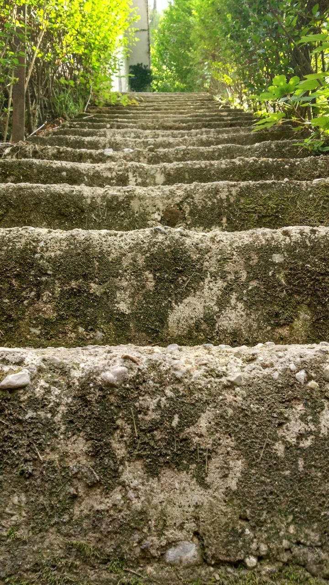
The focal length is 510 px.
At full length, the weathered step edge at pixel <159, 154> measures close to 1.05 metres.
In camera coordinates, the weathered step edge at pixel <159, 154> has a depth of 1.76 metres.
